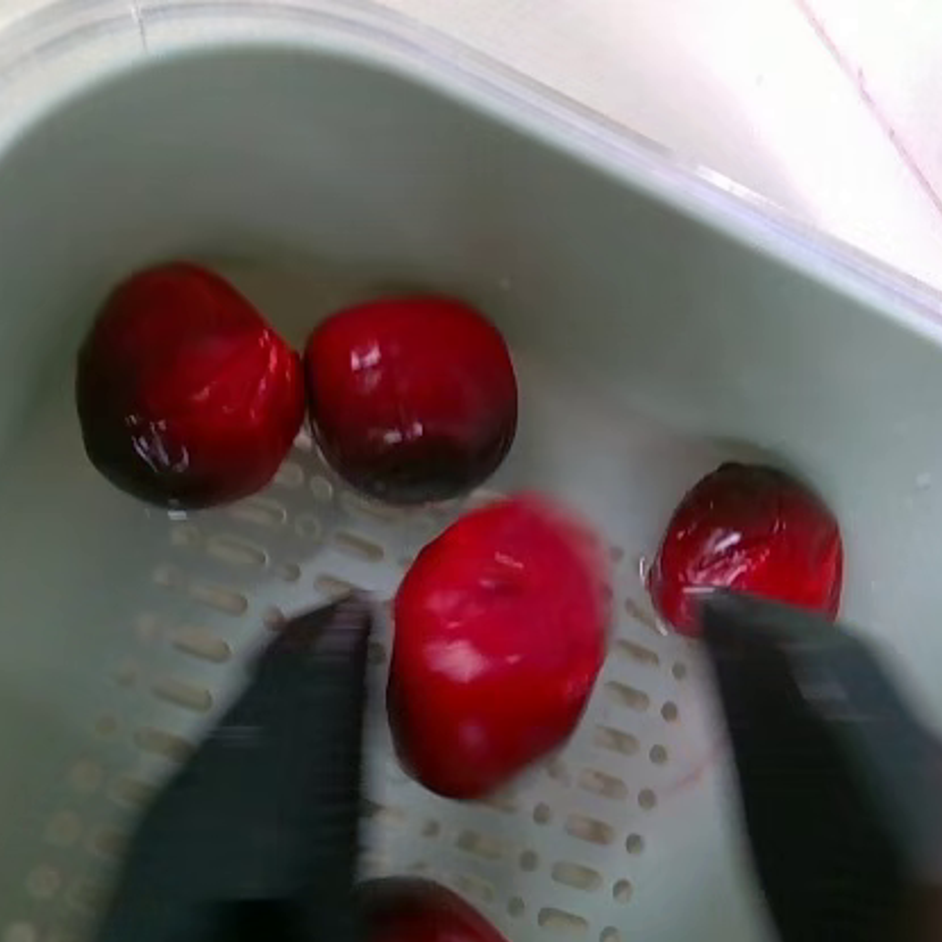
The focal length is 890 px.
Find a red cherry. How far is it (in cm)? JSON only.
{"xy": [500, 611], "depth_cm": 9.1}
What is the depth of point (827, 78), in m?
0.206
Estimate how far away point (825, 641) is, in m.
0.078
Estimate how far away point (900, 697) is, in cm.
7.1
